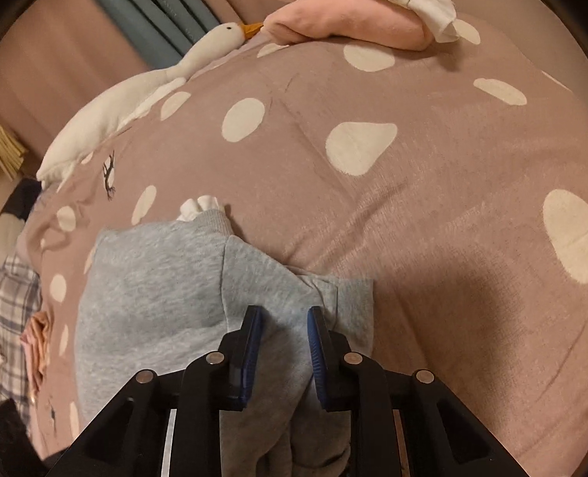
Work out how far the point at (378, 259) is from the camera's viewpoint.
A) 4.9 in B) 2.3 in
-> A
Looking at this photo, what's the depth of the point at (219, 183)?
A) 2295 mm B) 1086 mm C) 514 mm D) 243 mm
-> D
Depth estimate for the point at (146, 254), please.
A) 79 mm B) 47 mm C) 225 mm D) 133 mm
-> D
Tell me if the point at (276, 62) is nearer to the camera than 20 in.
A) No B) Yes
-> B
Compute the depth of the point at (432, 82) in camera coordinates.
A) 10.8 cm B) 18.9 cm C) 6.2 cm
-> B
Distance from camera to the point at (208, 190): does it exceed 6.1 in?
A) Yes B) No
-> A
